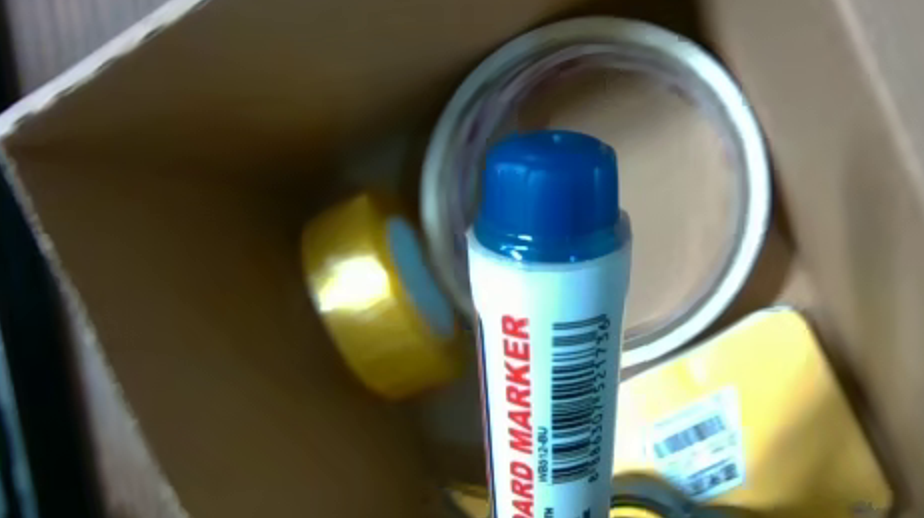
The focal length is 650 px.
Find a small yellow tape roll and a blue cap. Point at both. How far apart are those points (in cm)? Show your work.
Small yellow tape roll: at (379, 299), depth ≈ 16.1 cm
Blue cap: at (547, 221), depth ≈ 5.6 cm
Offset across the image ≈ 4.1 cm
Depth offset = 16.1 - 5.6 = 10.5 cm
Total distance = √(offset across the image² + depth offset²) = √(4.1² + 10.5²) = 11.3 cm
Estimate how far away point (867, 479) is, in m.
0.172
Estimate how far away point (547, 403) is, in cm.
6.4
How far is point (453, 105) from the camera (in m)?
0.171
